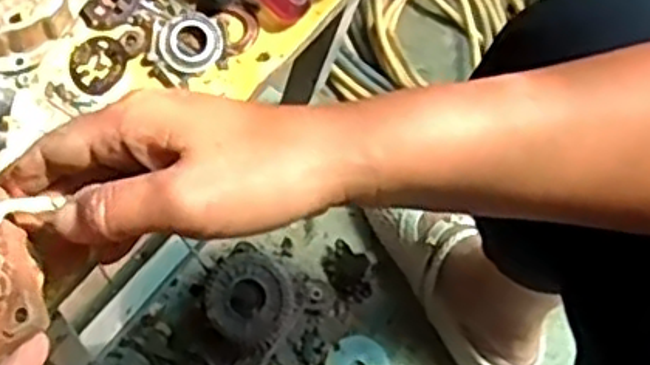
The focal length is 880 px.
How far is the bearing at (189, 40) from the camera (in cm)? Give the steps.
Opposite edges: (155, 44), (225, 44)
True size: about 3.8 cm
Apparent size = 225 - 155 = 70 px
Distance = focal length * true size / apparent size = 880 * 3.8 / 70 = 47.8 cm
